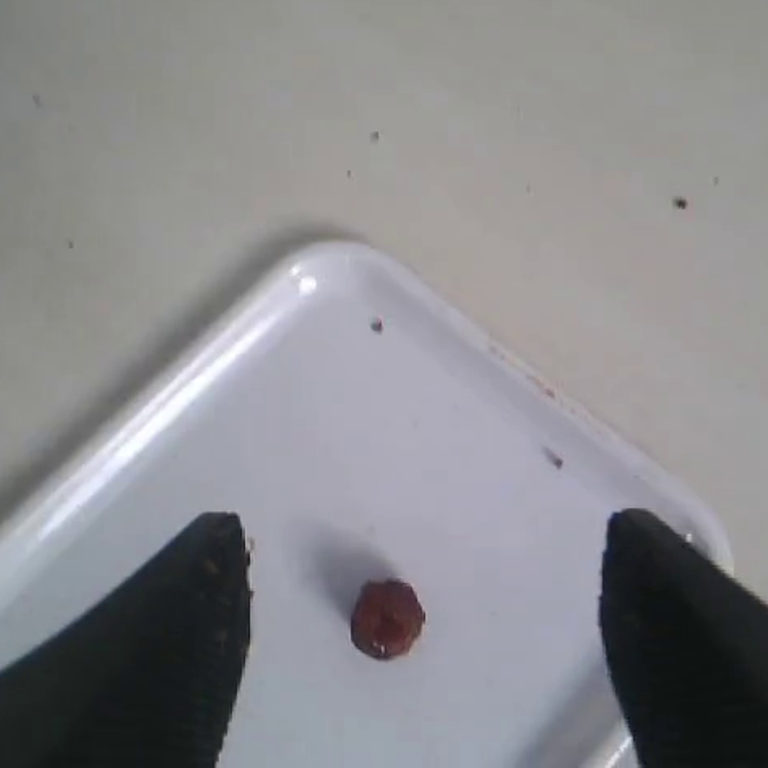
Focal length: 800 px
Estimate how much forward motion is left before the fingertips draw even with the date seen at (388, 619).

The fingertips would draw level with the date seen at (388, 619) after a forward move of 9.8 centimetres.

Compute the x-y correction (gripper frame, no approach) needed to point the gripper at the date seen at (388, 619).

Aligning the claw with the date seen at (388, 619) in the tool frame takes 1.0 centimetres to the left and 8.8 centimetres down.

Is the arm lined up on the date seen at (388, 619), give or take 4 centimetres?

No.

